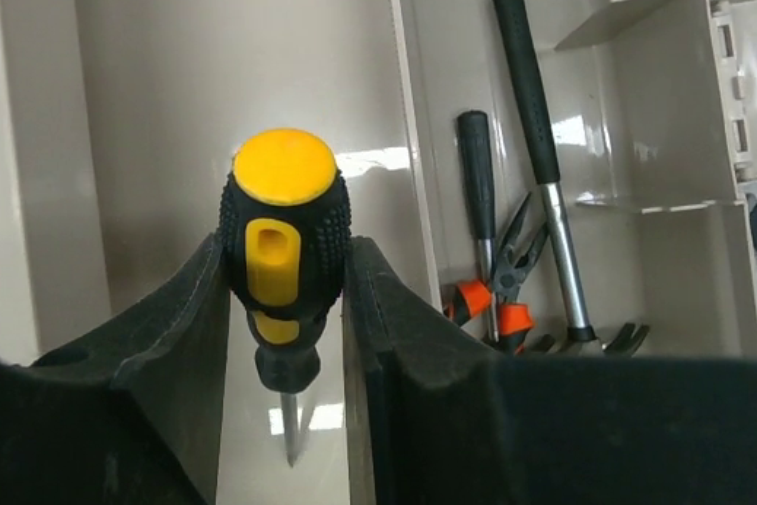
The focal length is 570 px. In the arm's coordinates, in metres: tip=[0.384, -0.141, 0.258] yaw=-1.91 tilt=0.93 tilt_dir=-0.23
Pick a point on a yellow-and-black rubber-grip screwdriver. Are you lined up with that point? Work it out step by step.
Yellow-and-black rubber-grip screwdriver: pixel (283, 171)
Where the gripper would land if it went straight down: (296, 249)
Offset right in the image ~ 0.004 m
Offset up in the image ~ 0.017 m
Image right, in the arm's axes = (cos(yaw), sin(yaw)) = (cos(-1.91), sin(-1.91)) = (-0.333, -0.943)
Image up, in the arm's axes = (-sin(yaw), cos(yaw)) = (0.943, -0.333)
Move = offset right * image right + offset up * image up = 0.004 * (-0.333, -0.943) + 0.017 * (0.943, -0.333) = (0.015, -0.009) m
Goal = tip + move = (0.384, -0.141) + (0.015, -0.009) = (0.399, -0.150) m
Distance to move = sqrt(0.015**2 + (-0.009)**2) = 0.017 m
Lined up (within 0.02 m)? 0.017 < 0.02, so yes
